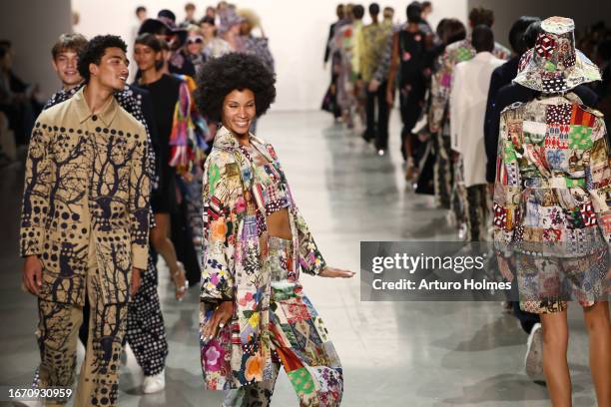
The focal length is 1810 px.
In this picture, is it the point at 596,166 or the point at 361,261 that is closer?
the point at 596,166

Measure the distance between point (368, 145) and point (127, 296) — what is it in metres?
16.4

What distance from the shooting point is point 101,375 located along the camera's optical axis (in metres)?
6.57

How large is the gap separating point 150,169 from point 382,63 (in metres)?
14.2

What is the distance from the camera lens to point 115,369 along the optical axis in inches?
259

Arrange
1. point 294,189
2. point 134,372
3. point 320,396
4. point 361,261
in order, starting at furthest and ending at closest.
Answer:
point 294,189, point 361,261, point 134,372, point 320,396

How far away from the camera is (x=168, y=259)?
10.0 meters

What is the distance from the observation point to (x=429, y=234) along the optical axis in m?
13.2

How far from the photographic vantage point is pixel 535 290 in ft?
20.6

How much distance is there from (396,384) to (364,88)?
50.5ft

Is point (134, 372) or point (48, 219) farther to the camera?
point (134, 372)

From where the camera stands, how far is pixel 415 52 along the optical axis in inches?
671

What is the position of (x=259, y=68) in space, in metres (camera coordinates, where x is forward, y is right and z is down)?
(5.98, -0.15, -0.45)

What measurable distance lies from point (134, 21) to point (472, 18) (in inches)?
813

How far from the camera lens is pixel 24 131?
21.6 meters

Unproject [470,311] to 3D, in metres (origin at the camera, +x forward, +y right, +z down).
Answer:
(9.90, 0.90, 0.59)

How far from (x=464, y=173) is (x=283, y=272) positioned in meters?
5.18

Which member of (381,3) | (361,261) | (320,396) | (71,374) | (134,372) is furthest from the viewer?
(381,3)

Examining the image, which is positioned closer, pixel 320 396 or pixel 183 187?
pixel 320 396

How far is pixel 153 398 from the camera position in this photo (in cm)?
769

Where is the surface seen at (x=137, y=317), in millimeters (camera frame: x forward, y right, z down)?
(7717, -717, 487)

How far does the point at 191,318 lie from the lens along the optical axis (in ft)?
32.1

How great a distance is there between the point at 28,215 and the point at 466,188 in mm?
5151
